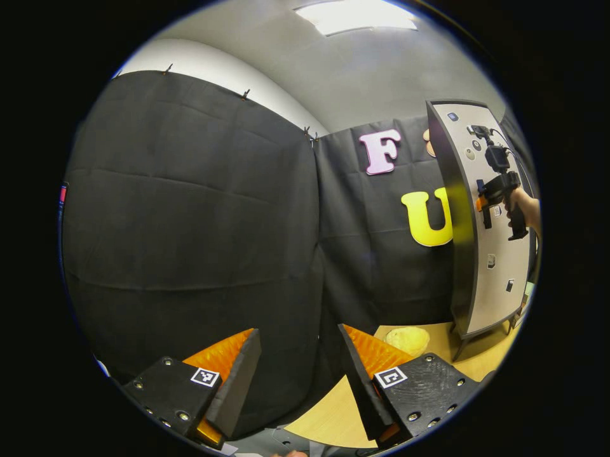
In the depth comparison of the surface at (445, 242) and the surface at (396, 152), the closer one is the surface at (445, 242).
Relative to the camera, the surface at (396, 218) sits at a depth of 98.0 centimetres.
Of the surface at (443, 263) and the surface at (419, 138), the one with the larger depth is the surface at (419, 138).
